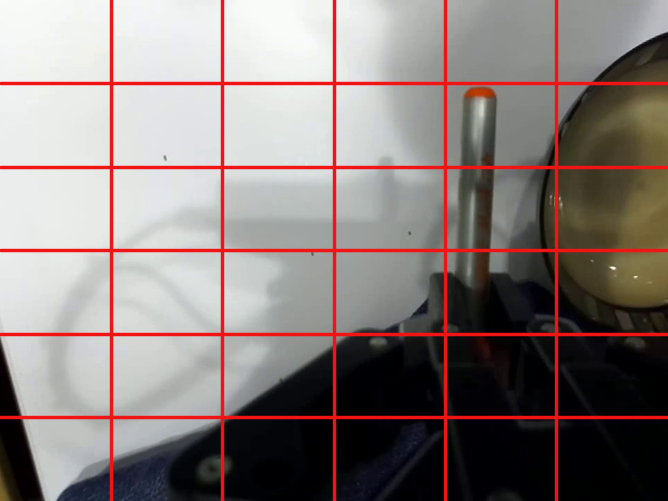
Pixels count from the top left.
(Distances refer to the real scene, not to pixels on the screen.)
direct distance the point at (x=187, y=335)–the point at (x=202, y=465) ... 30.5 cm
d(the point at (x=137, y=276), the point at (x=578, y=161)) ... 31.3 cm
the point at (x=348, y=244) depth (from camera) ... 36.6 cm
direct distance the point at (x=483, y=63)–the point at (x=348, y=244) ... 15.4 cm
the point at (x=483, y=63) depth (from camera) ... 33.7 cm
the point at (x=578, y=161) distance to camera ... 33.9 cm
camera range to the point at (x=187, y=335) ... 37.8 cm
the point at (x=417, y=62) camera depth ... 33.4 cm
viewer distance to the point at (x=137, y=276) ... 36.3 cm
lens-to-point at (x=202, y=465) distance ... 8.6 cm
